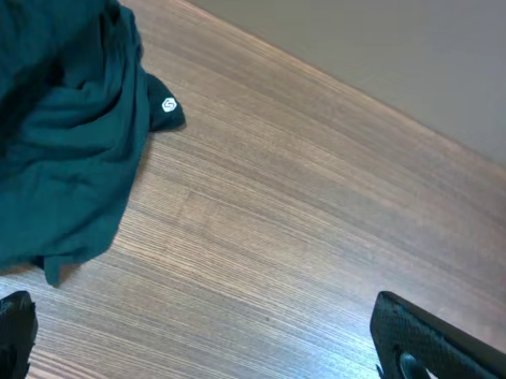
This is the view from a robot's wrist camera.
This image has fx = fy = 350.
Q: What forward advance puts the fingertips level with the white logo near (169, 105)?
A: 37.3 cm.
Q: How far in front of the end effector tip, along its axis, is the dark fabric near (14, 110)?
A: 25.1 cm.
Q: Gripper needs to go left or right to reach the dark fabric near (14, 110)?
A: Left.
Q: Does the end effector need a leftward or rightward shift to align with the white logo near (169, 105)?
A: Left.
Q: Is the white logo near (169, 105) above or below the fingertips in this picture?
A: Above.
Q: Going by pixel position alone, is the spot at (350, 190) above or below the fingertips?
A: Above.
